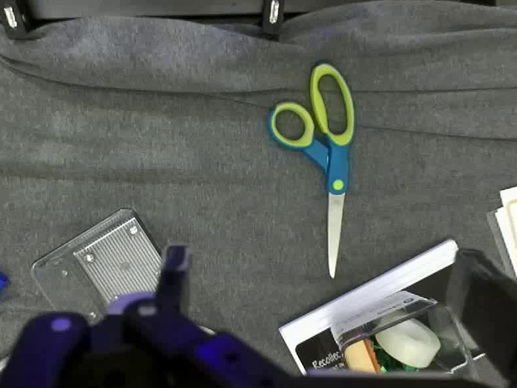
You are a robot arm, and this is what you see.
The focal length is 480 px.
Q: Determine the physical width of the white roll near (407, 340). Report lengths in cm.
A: 4.6 cm
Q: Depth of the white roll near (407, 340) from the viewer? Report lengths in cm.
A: 42.3 cm
